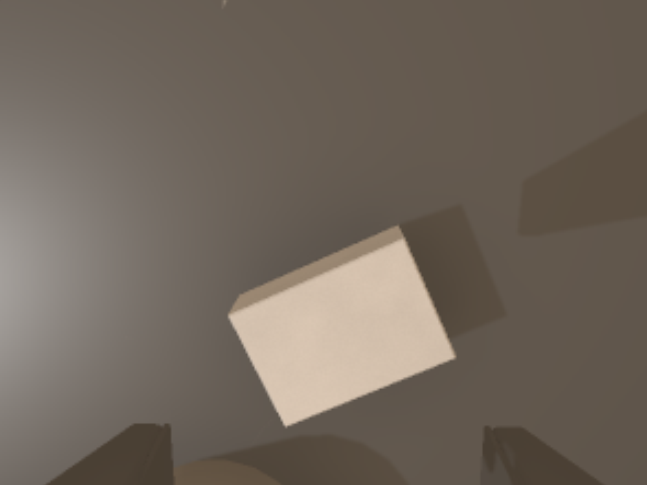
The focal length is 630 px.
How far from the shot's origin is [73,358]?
9.60 inches

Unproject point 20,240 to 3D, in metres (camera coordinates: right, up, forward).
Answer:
(-0.113, 0.001, 0.235)

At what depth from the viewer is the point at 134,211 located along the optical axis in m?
0.232

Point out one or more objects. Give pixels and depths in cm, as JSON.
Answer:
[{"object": "block", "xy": [341, 328], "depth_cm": 21.1}]

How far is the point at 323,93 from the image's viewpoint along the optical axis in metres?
0.222

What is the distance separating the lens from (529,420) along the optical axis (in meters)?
0.243

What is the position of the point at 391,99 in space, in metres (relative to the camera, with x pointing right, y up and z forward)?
(0.023, 0.049, 0.222)

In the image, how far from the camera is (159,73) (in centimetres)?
22.2

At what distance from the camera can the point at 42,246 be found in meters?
0.236

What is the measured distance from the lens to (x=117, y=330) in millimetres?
241

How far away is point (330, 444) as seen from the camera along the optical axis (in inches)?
9.75
